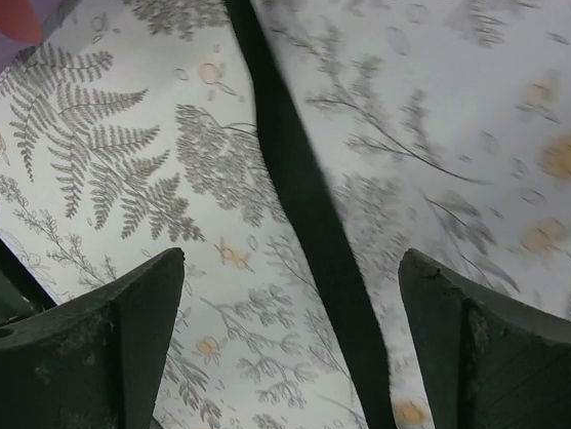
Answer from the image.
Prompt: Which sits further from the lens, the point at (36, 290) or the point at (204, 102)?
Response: The point at (36, 290).

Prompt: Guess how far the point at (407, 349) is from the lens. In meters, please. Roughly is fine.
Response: Roughly 0.22 meters.

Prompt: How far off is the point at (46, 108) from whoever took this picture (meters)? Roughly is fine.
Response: Roughly 0.21 meters.

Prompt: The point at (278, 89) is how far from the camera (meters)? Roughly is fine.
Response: Roughly 0.18 meters.

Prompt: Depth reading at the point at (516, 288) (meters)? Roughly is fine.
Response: Roughly 0.19 meters.

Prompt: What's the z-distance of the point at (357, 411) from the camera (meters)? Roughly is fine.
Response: Roughly 0.26 meters.

